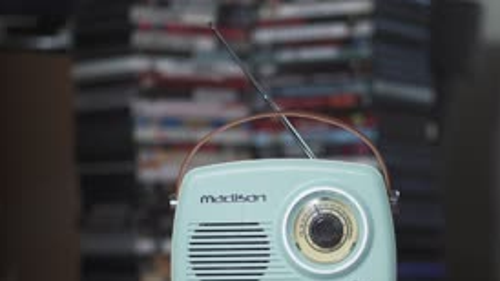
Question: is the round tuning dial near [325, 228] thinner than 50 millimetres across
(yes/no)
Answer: no

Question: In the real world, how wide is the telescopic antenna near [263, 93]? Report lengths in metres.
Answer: approx. 0.006 metres

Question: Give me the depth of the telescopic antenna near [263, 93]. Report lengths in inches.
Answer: approx. 62.2 inches

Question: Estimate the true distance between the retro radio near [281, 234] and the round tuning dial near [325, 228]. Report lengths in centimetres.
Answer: approx. 4.3 centimetres

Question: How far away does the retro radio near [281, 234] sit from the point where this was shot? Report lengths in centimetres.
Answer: approx. 151.0 centimetres

